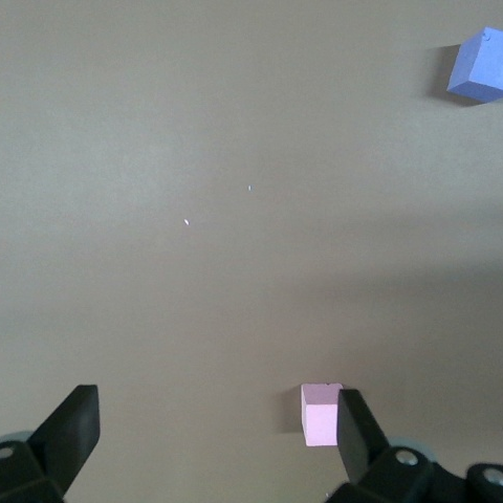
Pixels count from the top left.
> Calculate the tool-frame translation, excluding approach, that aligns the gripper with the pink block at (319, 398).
You'd move 12 centimeters to the right and 18 centimeters down.
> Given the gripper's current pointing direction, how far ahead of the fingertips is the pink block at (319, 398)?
It's 40 centimeters.
